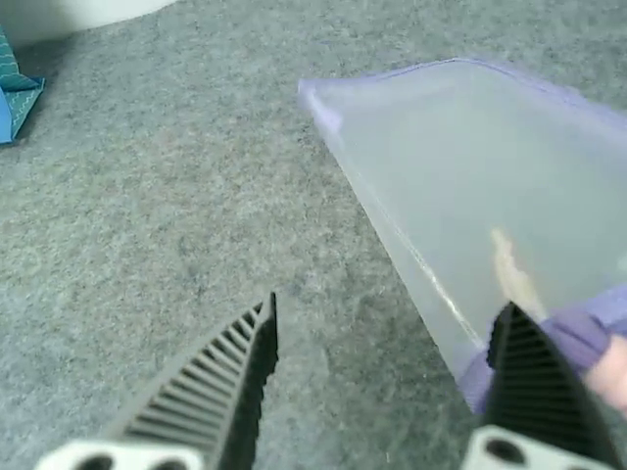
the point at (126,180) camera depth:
12.1 inches
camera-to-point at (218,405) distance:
3.3 inches
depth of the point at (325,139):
11.7 inches
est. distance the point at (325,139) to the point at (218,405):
9.2 inches
